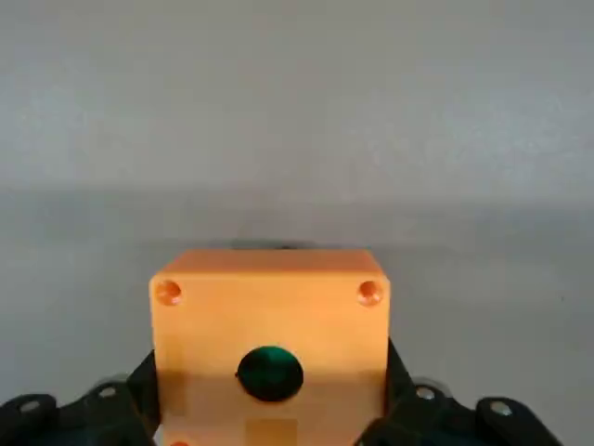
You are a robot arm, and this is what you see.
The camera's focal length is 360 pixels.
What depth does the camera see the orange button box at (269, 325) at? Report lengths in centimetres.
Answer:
~12 centimetres
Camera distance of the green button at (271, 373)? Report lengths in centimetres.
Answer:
~12 centimetres
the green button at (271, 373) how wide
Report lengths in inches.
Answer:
~1 inch
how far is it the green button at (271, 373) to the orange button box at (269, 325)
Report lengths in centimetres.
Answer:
~2 centimetres
